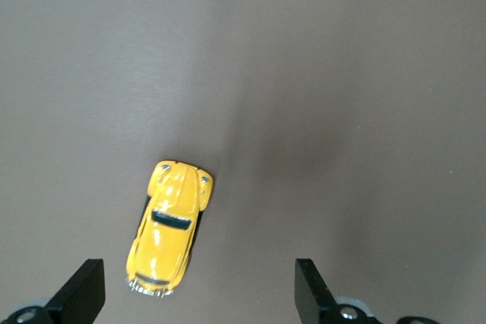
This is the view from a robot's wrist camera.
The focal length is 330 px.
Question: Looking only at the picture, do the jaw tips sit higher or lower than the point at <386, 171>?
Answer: lower

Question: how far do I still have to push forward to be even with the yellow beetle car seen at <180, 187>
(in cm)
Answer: 7.0 cm

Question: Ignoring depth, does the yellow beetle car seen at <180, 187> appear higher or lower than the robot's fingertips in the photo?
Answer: higher

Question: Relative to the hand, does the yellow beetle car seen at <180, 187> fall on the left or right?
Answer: left

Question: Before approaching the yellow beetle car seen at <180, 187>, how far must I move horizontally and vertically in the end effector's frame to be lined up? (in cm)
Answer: left by 1.9 cm; up by 2.4 cm

